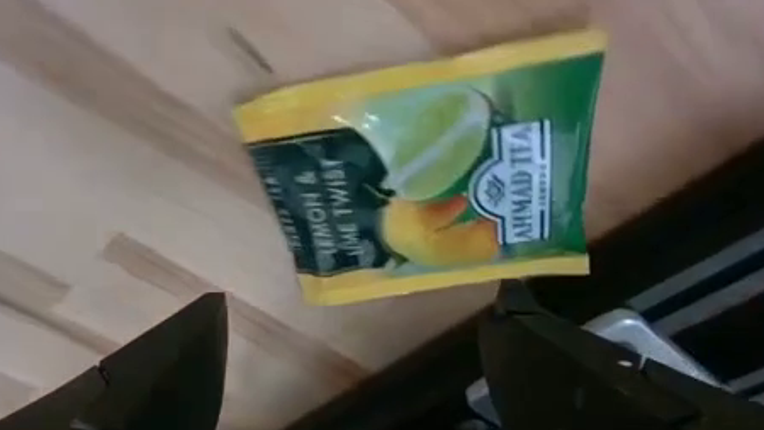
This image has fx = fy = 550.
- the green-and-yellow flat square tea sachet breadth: 7.4 cm.
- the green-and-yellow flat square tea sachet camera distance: 12.8 cm.
